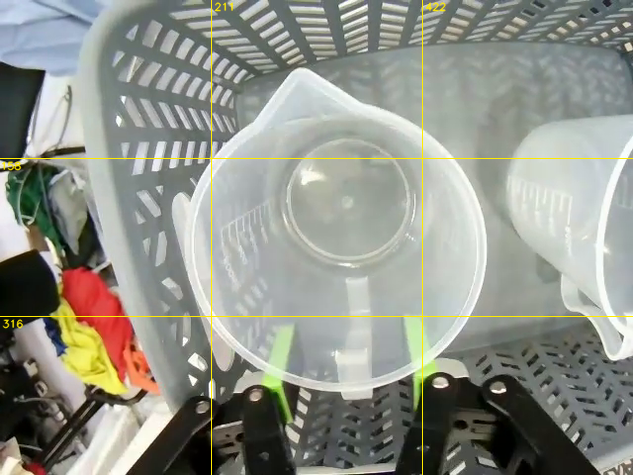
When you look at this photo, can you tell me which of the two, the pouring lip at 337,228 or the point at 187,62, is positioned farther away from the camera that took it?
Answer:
pouring lip at 337,228
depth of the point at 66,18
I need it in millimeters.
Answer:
670
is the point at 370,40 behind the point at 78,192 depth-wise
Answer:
no
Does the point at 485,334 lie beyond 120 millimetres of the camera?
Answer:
yes
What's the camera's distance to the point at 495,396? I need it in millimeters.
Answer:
91
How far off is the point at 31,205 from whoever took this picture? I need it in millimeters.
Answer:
1049
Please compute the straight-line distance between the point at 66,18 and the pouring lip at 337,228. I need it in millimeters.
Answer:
1040
